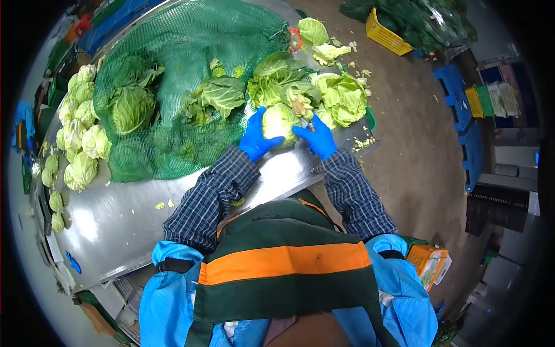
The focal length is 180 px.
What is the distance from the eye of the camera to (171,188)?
52.0 centimetres

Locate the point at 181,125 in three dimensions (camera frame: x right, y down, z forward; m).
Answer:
(-0.287, -0.151, 0.437)

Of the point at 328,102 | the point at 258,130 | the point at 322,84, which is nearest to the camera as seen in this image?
the point at 258,130

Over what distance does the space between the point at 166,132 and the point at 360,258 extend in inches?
21.46

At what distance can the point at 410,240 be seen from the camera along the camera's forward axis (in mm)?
1345

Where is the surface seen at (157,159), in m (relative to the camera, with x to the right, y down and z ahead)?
(-0.379, -0.058, 0.446)

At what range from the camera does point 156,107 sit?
48.7 cm

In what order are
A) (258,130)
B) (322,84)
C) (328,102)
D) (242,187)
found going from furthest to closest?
1. (328,102)
2. (322,84)
3. (258,130)
4. (242,187)

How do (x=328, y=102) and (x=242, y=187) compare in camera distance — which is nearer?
(x=242, y=187)

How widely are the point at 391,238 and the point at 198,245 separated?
1.184ft

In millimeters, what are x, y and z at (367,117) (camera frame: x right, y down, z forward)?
(620, -439, 1119)

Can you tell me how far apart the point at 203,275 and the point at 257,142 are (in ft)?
0.99

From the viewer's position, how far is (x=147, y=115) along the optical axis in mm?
430

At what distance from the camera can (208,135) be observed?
47.8 cm

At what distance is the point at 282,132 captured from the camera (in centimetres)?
44.2

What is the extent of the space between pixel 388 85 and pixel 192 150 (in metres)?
1.91

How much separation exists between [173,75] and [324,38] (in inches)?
22.49

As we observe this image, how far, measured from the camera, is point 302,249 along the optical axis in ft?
0.72

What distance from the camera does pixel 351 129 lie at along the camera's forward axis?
0.58 m

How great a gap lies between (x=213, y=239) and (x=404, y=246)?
0.38 metres

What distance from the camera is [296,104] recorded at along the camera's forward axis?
1.380ft

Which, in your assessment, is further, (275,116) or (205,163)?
(205,163)
